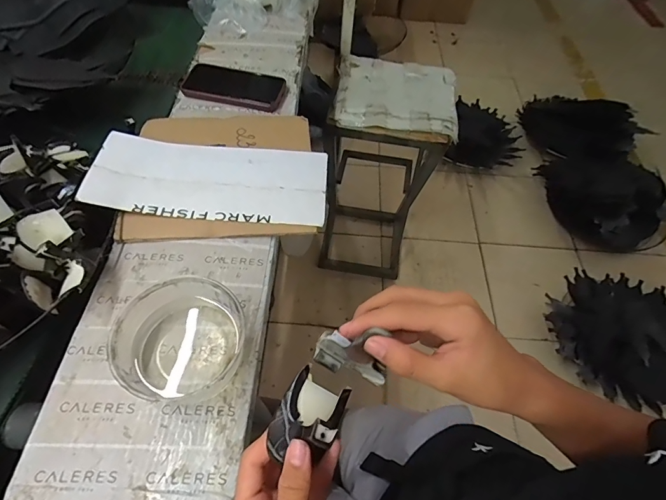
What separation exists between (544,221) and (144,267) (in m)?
1.611

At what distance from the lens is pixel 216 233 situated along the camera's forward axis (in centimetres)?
47.9

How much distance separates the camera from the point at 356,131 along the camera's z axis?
0.895 m

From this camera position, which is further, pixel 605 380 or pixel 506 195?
pixel 506 195

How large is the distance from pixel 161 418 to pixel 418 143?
75.8 centimetres

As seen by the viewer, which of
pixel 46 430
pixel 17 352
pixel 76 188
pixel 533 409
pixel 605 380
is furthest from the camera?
pixel 605 380

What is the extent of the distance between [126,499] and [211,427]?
0.085 metres

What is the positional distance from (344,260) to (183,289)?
106.9 centimetres

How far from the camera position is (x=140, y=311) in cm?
36.7

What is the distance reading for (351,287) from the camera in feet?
4.496

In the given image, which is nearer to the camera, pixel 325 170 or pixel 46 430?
pixel 46 430

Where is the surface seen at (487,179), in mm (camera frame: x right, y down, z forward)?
(702, -318, 1727)

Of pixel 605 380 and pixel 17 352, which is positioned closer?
pixel 17 352

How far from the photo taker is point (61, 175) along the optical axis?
0.540 metres

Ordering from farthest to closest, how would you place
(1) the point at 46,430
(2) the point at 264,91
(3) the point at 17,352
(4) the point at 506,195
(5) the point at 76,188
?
(4) the point at 506,195 → (2) the point at 264,91 → (5) the point at 76,188 → (3) the point at 17,352 → (1) the point at 46,430

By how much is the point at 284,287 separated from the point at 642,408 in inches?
46.31

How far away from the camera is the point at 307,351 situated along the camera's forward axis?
1.241 m

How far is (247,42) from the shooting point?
717mm

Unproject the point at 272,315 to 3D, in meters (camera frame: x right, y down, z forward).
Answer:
(-0.207, 0.224, 1.298)

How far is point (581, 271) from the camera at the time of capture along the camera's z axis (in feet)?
4.641

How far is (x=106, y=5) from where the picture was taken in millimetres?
769

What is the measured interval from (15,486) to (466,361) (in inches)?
15.61

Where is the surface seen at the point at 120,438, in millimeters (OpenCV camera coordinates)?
(-197, 175, 353)
